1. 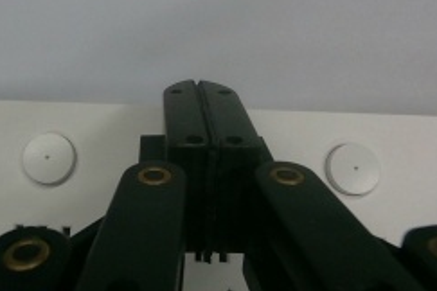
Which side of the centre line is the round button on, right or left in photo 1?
Left
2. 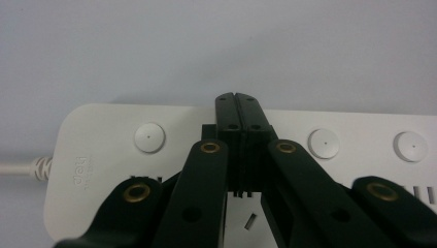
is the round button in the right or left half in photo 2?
Left
